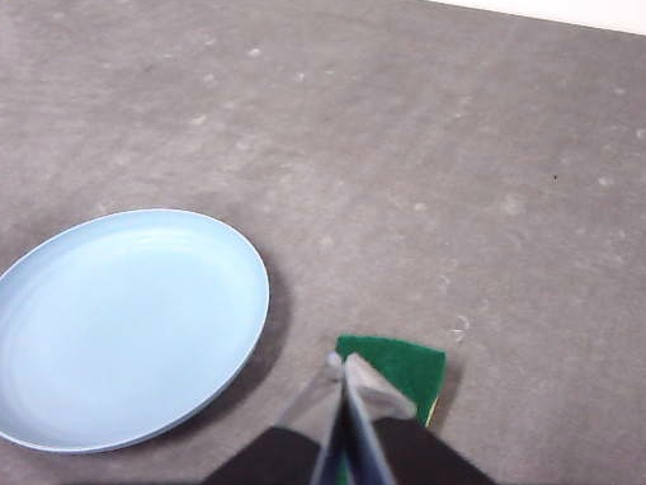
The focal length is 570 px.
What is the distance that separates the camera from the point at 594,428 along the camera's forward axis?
0.331 metres

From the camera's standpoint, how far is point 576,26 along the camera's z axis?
0.675m

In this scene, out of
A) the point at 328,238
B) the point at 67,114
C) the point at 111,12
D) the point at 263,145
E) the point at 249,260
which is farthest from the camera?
the point at 111,12

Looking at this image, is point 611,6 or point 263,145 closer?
point 263,145

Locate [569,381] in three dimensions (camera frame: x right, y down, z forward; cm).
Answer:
(15.5, 8.8, 35.3)

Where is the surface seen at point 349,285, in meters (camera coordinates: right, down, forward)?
(0.020, 0.032, 0.424)

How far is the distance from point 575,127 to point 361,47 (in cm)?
26.5

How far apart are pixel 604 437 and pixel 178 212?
13.27 inches

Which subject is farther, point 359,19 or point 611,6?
point 359,19

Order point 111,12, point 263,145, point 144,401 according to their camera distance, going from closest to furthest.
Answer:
1. point 144,401
2. point 263,145
3. point 111,12

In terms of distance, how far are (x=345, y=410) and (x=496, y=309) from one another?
308mm

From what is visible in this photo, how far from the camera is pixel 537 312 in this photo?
39.1cm

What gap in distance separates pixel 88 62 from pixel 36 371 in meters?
0.432

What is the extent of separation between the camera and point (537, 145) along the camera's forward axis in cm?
52.2

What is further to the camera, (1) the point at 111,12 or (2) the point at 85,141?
(1) the point at 111,12

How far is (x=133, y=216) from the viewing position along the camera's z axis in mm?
464

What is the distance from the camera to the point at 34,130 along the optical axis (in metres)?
0.597

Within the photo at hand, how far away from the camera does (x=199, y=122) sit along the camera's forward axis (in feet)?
1.930

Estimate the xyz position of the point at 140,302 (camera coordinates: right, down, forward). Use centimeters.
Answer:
(-13.2, 4.4, 42.1)

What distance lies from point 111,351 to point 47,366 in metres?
0.041

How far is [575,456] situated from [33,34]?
76.7 cm

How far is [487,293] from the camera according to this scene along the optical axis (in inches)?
16.02

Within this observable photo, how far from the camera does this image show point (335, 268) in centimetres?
43.6
